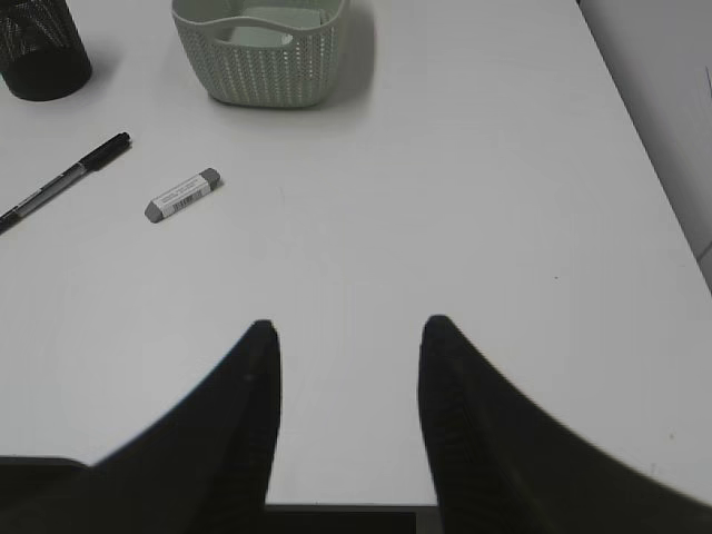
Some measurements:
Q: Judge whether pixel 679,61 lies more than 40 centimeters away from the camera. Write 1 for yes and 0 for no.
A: 1
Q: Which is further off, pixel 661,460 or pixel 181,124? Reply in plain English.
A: When pixel 661,460 and pixel 181,124 are compared by camera distance, the farther is pixel 181,124.
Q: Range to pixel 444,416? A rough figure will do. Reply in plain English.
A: The depth at pixel 444,416 is 10 centimeters.
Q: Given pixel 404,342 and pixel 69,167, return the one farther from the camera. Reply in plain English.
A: Checking pixel 404,342 against pixel 69,167, the farther from the camera turns out to be pixel 69,167.
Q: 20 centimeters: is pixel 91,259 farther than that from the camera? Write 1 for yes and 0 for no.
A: 1
